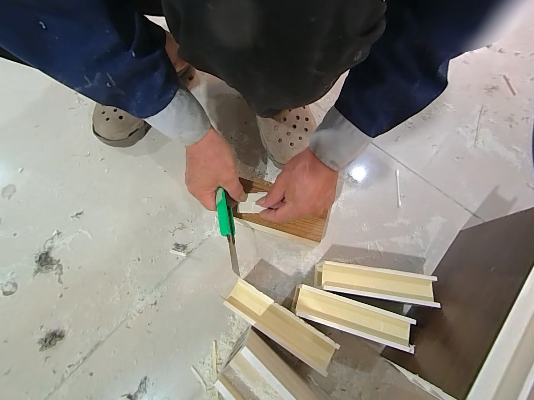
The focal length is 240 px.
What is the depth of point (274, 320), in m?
0.320
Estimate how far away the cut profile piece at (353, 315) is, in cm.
35.1
